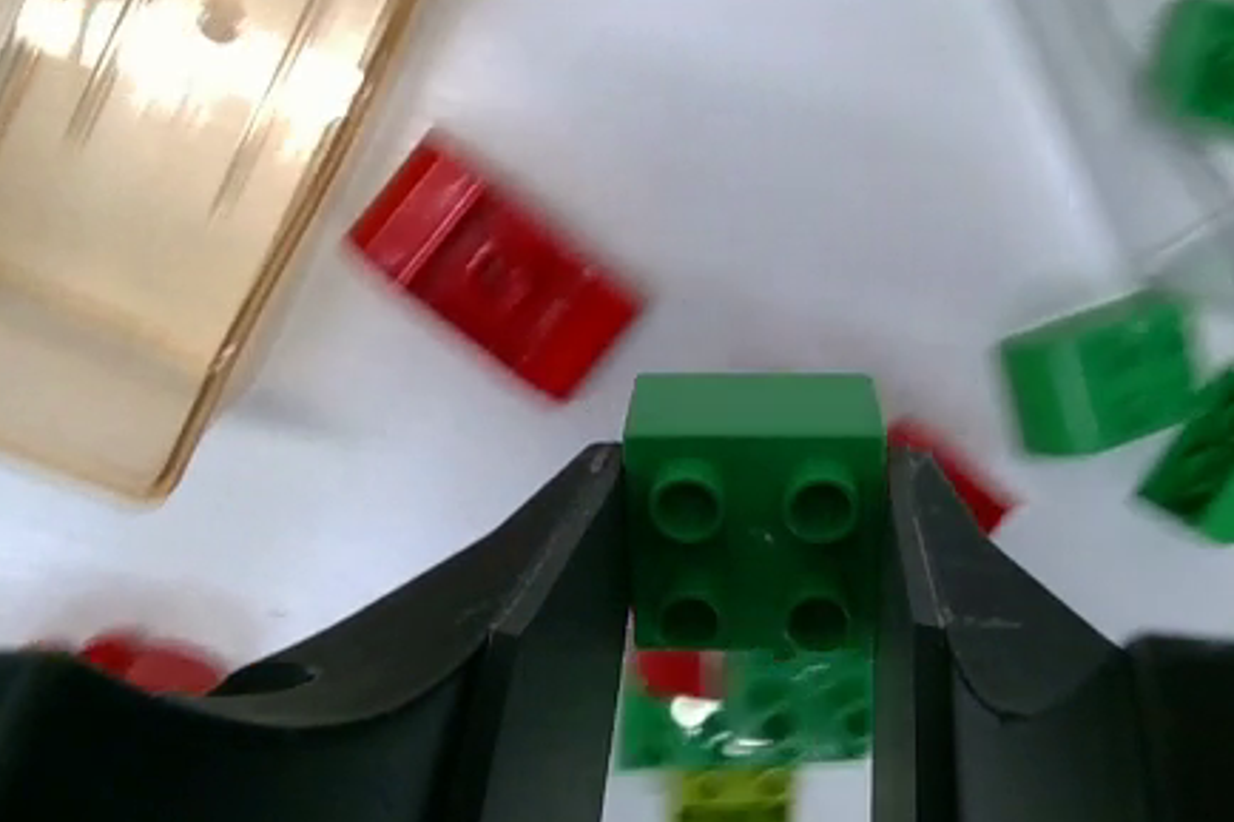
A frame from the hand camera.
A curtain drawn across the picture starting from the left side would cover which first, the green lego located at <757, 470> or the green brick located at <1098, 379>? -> the green lego
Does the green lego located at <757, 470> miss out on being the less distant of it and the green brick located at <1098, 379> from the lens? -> no
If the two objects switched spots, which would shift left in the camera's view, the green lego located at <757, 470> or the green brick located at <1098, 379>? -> the green brick
